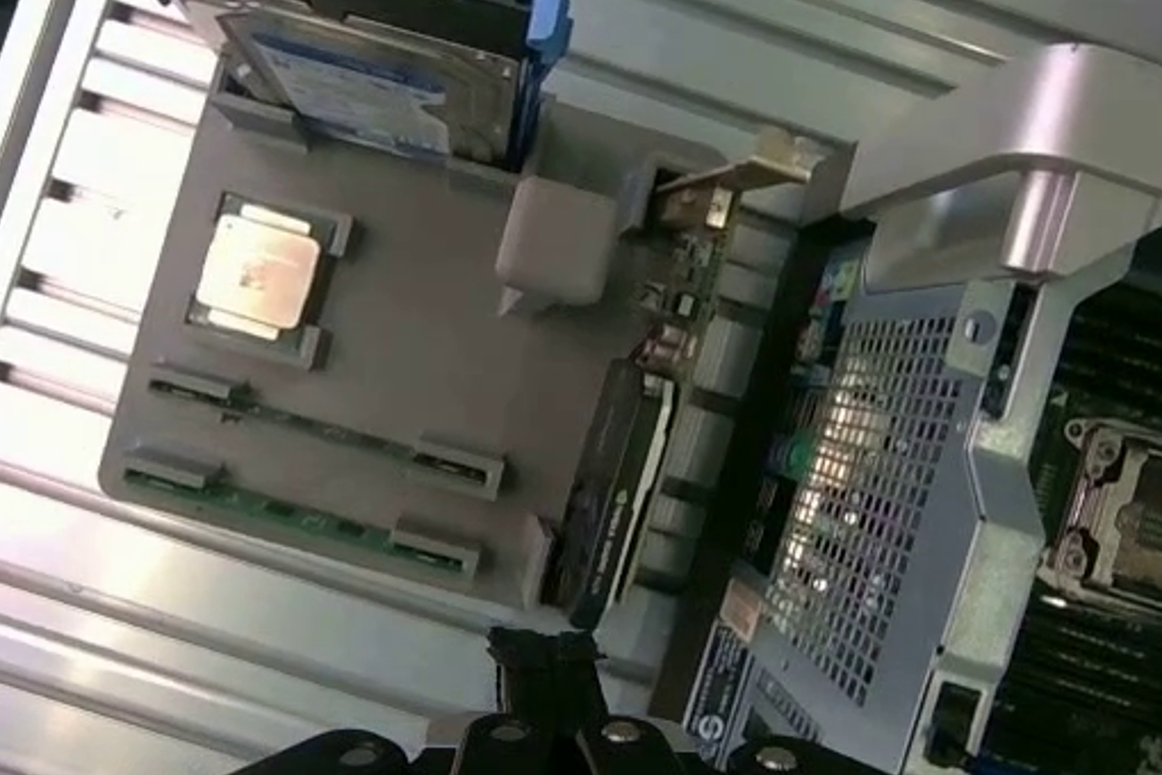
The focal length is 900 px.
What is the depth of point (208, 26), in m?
0.26
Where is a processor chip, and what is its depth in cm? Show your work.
Pixel: (260, 267)
Edges: (242, 329), (273, 224)
Span in pixels = √((273 − 242)² + (329 − 224)²) = 109 px
Real span ≈ 4.3 cm
Distance = focal length × real span / span in pixels = 900 × 4.3 / 109 = 35.5 cm
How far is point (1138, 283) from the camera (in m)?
0.37
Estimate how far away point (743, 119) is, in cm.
38.9
